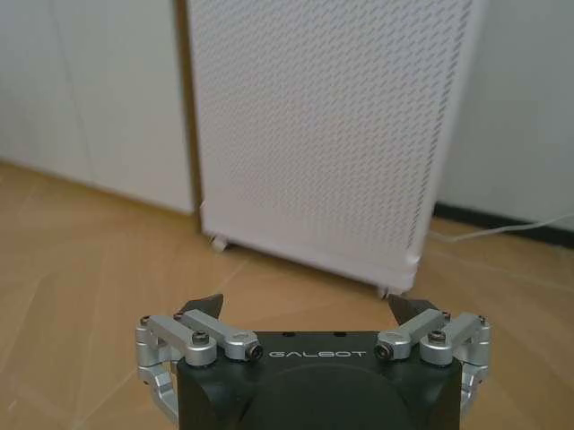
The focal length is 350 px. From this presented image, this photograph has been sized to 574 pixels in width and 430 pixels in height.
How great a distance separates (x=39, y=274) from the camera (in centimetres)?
88.9

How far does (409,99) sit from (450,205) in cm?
67.3

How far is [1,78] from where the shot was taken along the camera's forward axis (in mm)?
1133

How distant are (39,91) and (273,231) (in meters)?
0.88

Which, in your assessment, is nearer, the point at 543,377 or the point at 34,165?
the point at 543,377

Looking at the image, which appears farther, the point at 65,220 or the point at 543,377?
the point at 65,220

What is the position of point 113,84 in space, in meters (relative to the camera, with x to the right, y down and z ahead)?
(-0.470, -0.367, 0.941)

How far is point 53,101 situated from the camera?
3.533ft

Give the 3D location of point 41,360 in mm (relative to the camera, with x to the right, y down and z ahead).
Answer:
(-473, 267, 671)

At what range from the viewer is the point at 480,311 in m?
0.82

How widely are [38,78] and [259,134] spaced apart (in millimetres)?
788

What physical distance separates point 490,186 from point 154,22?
104.9 centimetres

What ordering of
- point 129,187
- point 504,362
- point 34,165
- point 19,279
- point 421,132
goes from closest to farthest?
1. point 421,132
2. point 504,362
3. point 19,279
4. point 129,187
5. point 34,165

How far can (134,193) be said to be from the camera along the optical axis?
109.6 centimetres

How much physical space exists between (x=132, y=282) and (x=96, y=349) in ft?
0.68

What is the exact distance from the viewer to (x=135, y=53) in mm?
861

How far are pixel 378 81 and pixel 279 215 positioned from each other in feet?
1.22

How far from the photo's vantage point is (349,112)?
67.0 centimetres

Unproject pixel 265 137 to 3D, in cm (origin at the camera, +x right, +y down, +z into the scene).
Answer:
(-5.0, -18.3, 77.4)

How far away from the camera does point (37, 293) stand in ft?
2.71

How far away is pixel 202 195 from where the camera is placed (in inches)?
39.22

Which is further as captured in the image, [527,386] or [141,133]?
[141,133]

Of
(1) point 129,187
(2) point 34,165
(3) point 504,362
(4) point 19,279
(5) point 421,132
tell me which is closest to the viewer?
(5) point 421,132
